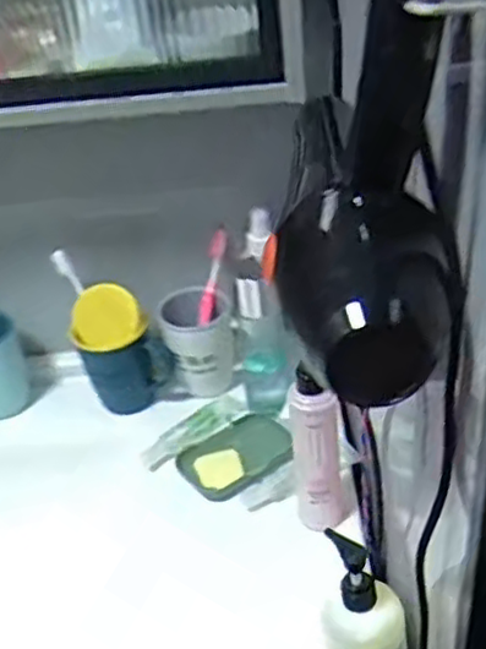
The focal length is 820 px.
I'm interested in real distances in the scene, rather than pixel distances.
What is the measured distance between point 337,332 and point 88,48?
500 mm

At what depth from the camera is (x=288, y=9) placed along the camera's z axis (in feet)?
2.46

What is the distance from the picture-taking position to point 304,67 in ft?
2.55

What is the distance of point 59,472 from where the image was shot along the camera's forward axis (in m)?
1.00

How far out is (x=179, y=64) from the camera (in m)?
0.76

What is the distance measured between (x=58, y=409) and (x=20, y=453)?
0.236 feet

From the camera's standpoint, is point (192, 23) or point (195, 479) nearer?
point (192, 23)

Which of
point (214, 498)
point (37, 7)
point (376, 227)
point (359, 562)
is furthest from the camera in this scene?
point (214, 498)

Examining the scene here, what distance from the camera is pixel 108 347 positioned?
90.8 cm

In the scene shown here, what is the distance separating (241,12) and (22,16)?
18.8 centimetres

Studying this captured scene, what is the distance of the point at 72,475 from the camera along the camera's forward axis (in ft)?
3.30

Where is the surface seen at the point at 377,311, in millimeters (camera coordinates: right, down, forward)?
(60, -5, 361)

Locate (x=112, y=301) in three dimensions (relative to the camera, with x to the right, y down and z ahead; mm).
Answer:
(-145, -22, 928)

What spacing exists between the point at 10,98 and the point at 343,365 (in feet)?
1.79

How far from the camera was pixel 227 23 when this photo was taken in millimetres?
761

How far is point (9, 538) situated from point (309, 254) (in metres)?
0.76

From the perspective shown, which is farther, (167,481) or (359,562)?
(167,481)

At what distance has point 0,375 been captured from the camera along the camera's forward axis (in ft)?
3.21

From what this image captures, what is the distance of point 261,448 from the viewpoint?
2.984ft

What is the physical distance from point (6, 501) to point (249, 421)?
1.084ft

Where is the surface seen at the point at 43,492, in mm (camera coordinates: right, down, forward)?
(-247, 211, 1009)

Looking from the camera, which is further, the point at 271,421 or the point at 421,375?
the point at 271,421

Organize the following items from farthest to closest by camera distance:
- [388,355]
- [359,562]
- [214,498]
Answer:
[214,498] → [359,562] → [388,355]
